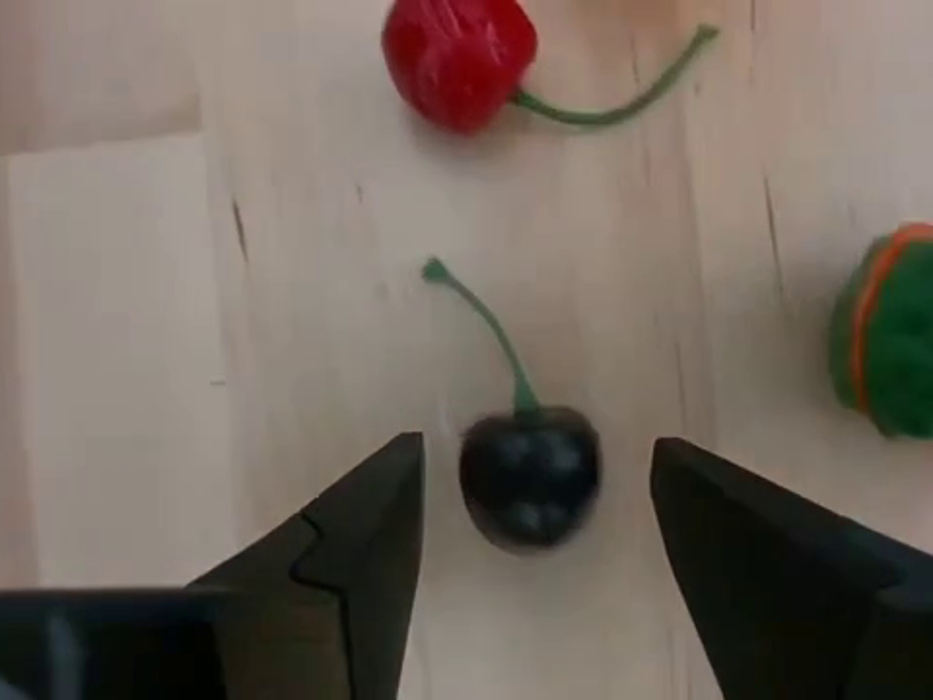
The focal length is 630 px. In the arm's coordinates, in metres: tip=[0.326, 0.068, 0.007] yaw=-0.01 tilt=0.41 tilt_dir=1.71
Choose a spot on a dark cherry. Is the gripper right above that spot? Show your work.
Dark cherry: at (533, 446)
Where the gripper would land: (534, 463)
Offset right in the image ≈ 0.000 m
Offset up in the image ≈ 0.003 m
Image right, in the arm's axes = (cos(yaw), sin(yaw)) = (cos(-0.01), sin(-0.01)) = (1.000, -0.010)
Image up, in the arm's axes = (-sin(yaw), cos(yaw)) = (0.010, 1.000)
Move = offset right × image right + offset up × image up = 0.000 × (1.000, -0.010) + 0.003 × (0.010, 1.000) = (0.000, 0.003) m
Goal = tip + move = (0.326, 0.068) + (0.000, 0.003) = (0.326, 0.071) m
Length of the move = √(0.000² + 0.003²) = 0.003 m
Lined up (within 0.02 m)? 0.003 < 0.02, so yes
